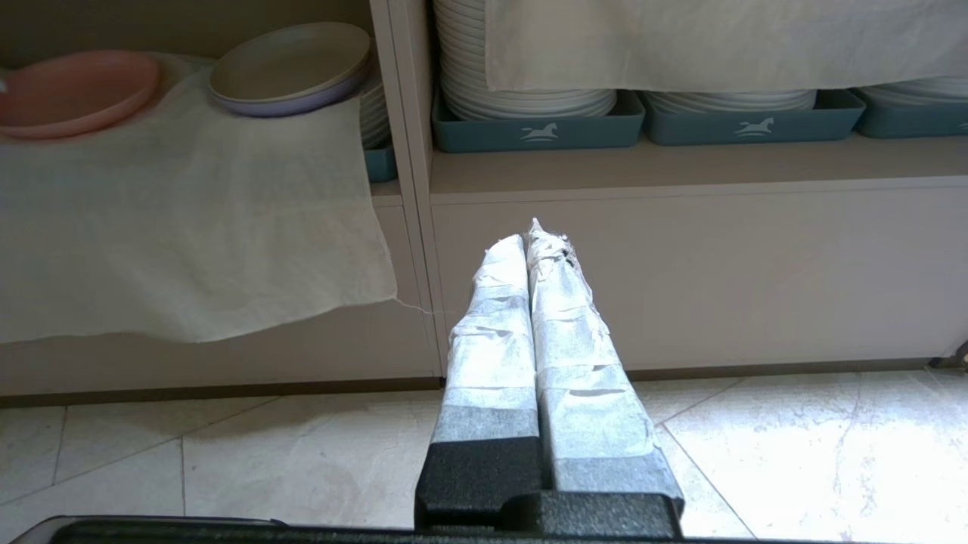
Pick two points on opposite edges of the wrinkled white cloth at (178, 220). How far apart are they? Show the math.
Physical span: about 28.6 cm
Edge pixels: (155, 107), (204, 340)
Apparent span = sqrt((204 - 155)^2 + (340 - 107)^2) = 238 px
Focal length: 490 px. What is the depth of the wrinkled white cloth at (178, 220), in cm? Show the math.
Distance = focal length * physical span / apparent span = 490 * 28.6 / 238 = 58.9 cm
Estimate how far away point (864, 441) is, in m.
0.728
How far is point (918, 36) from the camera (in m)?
0.516
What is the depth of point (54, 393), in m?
0.798
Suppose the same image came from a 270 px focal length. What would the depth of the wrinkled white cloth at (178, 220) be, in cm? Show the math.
Distance = focal length * physical span / apparent span = 270 * 28.6 / 238 = 32.4 cm
